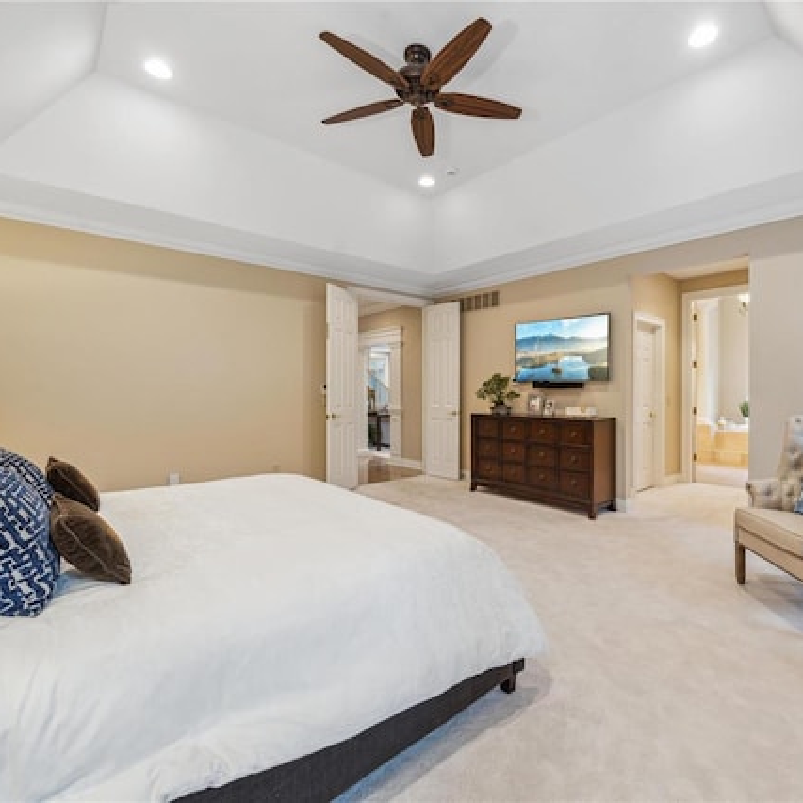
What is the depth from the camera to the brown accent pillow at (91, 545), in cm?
131.8
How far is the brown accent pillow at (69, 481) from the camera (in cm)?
190.9
